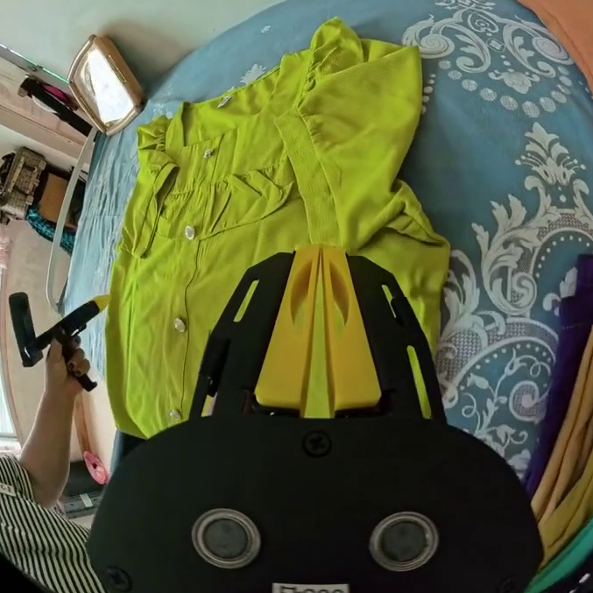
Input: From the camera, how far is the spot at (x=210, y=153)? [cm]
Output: About 38.7 cm.
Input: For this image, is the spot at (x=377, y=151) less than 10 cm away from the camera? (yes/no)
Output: No.
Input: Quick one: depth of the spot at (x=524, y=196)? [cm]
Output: Close to 15.8 cm.
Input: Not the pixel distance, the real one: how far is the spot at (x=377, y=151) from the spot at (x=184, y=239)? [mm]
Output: Best guess: 339 mm.
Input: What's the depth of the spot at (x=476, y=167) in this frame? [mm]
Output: That's 183 mm.
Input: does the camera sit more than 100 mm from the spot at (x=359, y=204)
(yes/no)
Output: Yes.
